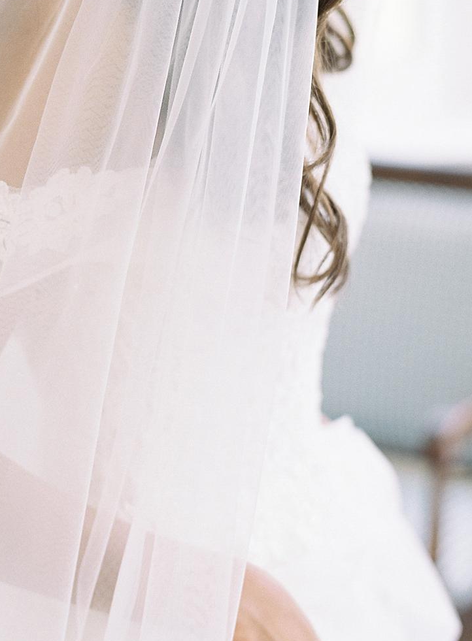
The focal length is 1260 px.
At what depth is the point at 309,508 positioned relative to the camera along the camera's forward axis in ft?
3.55

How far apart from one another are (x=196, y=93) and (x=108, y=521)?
11.6 inches

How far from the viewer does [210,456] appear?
87 centimetres

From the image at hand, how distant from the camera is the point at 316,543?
3.55ft

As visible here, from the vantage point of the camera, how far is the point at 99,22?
801mm

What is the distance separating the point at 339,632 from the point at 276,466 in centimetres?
17

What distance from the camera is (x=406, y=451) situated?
7.87 ft

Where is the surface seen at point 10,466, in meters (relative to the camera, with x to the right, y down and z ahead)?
(-0.15, 0.10, 0.85)

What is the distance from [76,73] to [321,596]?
1.71ft

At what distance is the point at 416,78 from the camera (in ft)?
9.44

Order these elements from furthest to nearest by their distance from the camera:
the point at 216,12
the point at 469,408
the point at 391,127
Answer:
the point at 391,127 → the point at 469,408 → the point at 216,12

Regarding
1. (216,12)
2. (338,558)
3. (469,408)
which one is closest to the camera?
(216,12)

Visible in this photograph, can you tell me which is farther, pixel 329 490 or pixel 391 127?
pixel 391 127

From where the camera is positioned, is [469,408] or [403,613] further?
[469,408]

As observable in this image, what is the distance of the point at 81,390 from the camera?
844 mm

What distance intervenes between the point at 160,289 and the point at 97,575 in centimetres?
20

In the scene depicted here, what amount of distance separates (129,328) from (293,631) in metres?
0.26

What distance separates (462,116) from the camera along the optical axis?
2791 mm

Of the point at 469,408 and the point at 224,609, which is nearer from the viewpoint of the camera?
the point at 224,609

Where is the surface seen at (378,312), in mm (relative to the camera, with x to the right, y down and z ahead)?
(266, -17, 2388)

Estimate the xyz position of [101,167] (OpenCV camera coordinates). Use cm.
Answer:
(-9, -10, 82)

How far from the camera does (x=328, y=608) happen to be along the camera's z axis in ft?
3.63

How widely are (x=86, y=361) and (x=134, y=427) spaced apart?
0.06m
